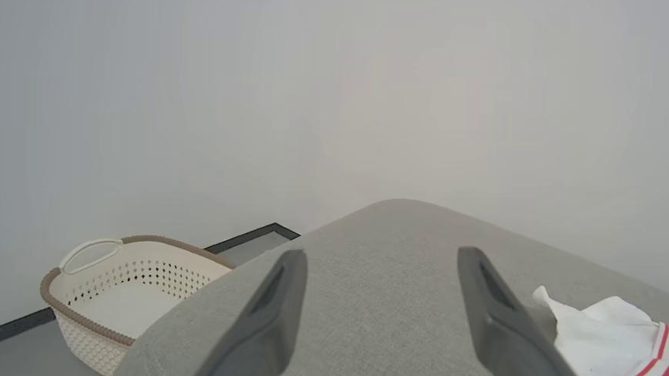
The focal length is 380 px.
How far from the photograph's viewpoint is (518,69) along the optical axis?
2.129 feet

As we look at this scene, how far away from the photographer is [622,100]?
1.868ft

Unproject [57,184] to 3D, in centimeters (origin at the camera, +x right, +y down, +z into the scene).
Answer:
(-46.0, -0.6, 69.0)

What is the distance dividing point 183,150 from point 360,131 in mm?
379

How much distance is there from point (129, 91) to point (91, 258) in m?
0.325

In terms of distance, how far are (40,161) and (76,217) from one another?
0.392 feet

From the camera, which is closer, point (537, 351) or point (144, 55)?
point (537, 351)

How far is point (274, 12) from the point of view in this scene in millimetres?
899

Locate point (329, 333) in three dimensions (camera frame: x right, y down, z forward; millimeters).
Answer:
(-5, 123, 324)

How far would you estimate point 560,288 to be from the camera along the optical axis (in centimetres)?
37.4

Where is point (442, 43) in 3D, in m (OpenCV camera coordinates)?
(0.204, -0.277, 0.715)

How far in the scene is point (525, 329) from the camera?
2.59 inches

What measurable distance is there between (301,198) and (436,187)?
0.400 meters

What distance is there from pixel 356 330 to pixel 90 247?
65.0 centimetres

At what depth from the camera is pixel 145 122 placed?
77.3 centimetres

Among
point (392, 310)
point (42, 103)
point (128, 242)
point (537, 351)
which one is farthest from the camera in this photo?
point (128, 242)

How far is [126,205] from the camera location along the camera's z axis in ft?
2.636

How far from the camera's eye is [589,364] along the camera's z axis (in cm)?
27.7

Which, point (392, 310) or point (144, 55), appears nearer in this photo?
point (392, 310)

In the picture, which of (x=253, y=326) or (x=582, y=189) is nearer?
(x=253, y=326)

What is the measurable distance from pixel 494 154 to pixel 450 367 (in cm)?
52.5

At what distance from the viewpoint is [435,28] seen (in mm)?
713

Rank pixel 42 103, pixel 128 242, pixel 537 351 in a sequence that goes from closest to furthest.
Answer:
pixel 537 351
pixel 42 103
pixel 128 242
